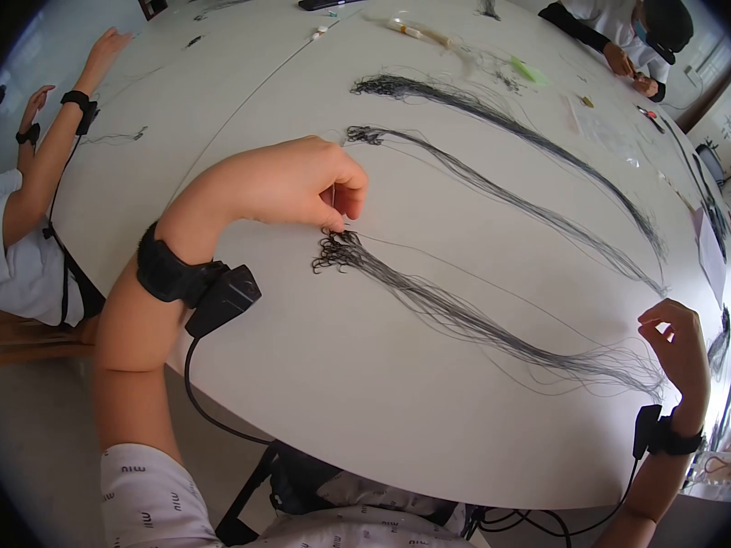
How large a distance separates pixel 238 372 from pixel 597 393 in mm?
366

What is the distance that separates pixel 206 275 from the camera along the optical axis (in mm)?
175

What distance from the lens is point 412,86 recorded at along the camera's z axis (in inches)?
11.57

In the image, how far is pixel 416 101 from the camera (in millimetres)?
291

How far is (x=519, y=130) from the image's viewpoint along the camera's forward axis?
281 mm

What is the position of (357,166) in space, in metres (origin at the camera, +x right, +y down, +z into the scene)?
(-0.007, -0.080, 0.199)

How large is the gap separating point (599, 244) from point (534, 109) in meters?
0.211

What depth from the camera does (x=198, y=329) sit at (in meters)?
0.189

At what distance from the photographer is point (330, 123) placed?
10.91 inches

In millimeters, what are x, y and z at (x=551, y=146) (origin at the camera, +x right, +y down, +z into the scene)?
(241, -168, 278)

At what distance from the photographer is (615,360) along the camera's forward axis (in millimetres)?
215

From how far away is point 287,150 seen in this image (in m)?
0.165

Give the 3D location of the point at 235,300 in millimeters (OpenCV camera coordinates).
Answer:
(-90, 18, 179)

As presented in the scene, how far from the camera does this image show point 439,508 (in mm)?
252

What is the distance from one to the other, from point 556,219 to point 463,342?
177 mm
